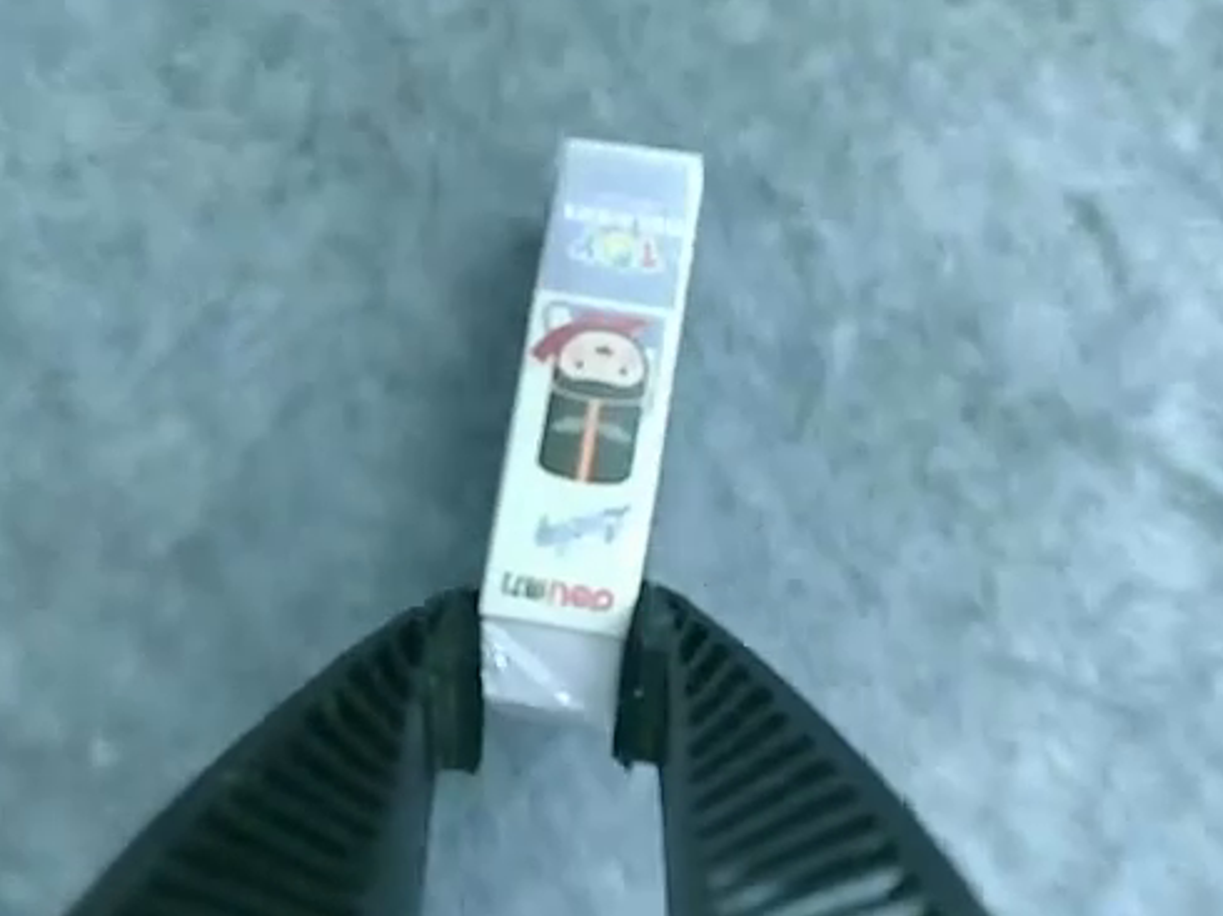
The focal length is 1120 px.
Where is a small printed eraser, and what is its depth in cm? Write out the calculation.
Location: (580, 470)
Endpoints: (540, 708), (638, 147)
Size in the image = √((638 − 540)² + (708 − 147)²) = 569 px
Physical size ≈ 5.8 cm
Depth = focal length × physical size / size in the image = 1120 × 5.8 / 569 = 11.4 cm
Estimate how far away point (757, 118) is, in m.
0.135
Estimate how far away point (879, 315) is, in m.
0.135
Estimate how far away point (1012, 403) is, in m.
0.134
